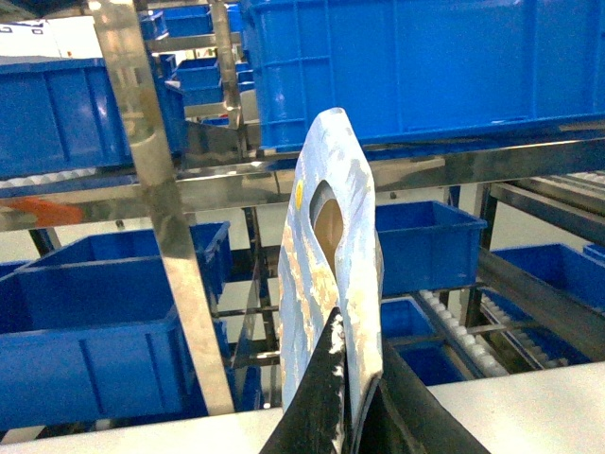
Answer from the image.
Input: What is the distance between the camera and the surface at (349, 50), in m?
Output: 0.361 metres.
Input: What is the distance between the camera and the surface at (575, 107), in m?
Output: 0.395 metres.
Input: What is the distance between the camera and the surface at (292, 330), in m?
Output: 0.160 metres.
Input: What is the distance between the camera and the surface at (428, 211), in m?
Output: 1.229 metres.
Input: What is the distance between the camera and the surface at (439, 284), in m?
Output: 0.989 metres.
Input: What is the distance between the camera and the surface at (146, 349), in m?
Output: 0.575 metres.
